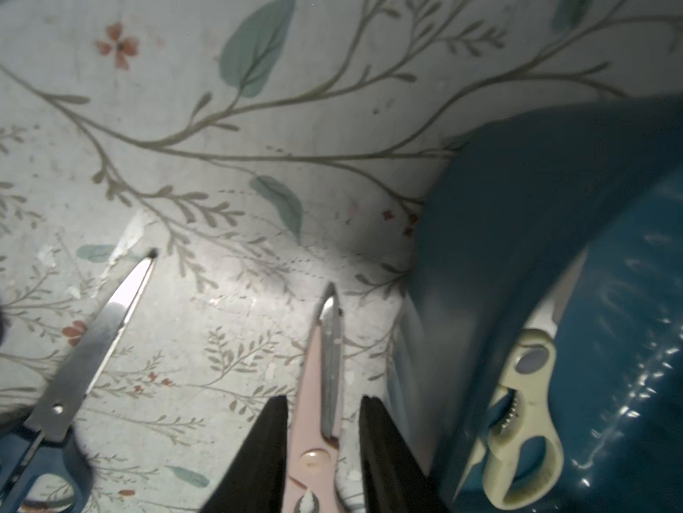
In camera coordinates, the blue-handled scissors have a depth of 13 cm.
In the gripper's own frame, the blue-handled scissors's up/down displacement from the approach line is 5 cm down.
The arm's lateral step to align the jaws with the blue-handled scissors is 13 cm to the left.
